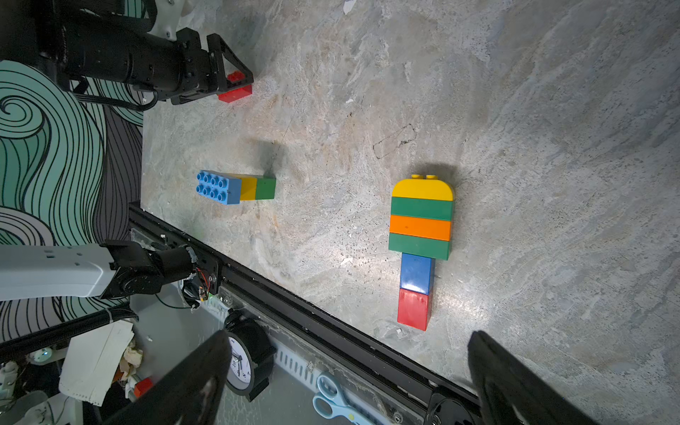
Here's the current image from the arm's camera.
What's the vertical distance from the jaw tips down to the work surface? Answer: 8.3 inches
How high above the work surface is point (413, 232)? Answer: 1.2 inches
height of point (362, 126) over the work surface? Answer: 0.0 inches
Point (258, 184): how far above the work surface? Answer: 1.3 inches
